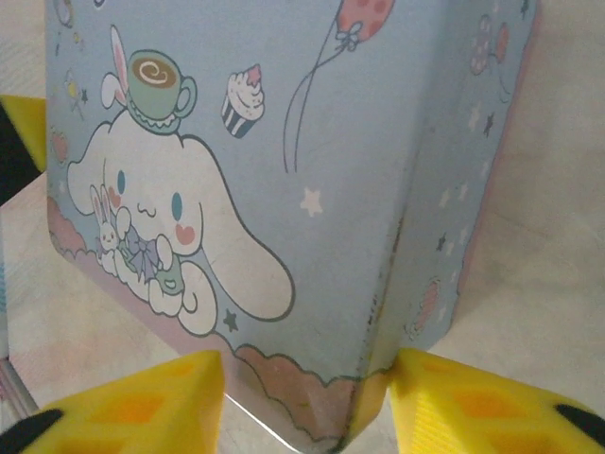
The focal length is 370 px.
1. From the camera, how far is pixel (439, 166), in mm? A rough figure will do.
approximately 72 millimeters
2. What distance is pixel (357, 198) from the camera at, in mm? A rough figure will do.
approximately 67 millimeters
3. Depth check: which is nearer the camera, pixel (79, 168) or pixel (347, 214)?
pixel (347, 214)
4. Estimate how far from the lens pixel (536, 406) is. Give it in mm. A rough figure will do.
approximately 63 millimeters
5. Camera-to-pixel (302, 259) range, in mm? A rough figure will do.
approximately 76 millimeters
